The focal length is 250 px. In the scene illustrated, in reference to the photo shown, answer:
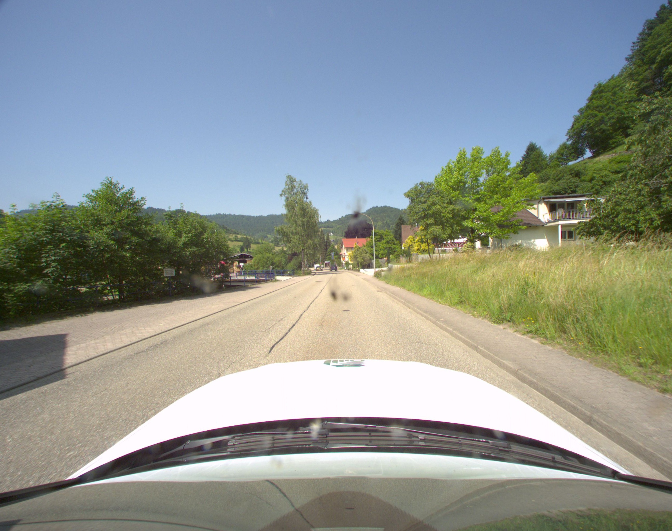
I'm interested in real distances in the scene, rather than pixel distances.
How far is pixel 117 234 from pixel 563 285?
17512 mm

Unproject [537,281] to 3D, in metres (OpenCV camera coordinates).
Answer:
(4.77, 0.41, 6.11)

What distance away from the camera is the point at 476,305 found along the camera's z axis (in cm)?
708

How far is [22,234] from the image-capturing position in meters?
10.4

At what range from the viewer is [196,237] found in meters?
17.8

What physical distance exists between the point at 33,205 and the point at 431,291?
1903 cm

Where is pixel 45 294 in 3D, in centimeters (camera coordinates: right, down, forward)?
(-1235, 125, 1050)

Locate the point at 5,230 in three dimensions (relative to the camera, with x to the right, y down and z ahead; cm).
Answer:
(-1465, -146, 1099)

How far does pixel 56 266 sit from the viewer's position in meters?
10.8

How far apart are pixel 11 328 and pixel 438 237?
24.5 m

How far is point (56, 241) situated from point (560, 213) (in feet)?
119

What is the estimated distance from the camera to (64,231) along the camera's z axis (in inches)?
464

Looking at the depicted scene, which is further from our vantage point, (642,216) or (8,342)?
(642,216)

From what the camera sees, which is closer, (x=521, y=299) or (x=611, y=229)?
(x=521, y=299)

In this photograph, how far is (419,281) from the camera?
40.2 ft

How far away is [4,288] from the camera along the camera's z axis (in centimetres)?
918

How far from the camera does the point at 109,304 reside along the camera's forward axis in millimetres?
12820

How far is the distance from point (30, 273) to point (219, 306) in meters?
7.80

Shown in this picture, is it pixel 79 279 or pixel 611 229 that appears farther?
pixel 79 279

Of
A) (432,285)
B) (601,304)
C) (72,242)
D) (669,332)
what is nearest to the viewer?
(669,332)

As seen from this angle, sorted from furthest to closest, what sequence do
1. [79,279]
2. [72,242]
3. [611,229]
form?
[79,279]
[611,229]
[72,242]

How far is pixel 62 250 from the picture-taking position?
1130cm

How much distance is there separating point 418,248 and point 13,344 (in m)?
46.9
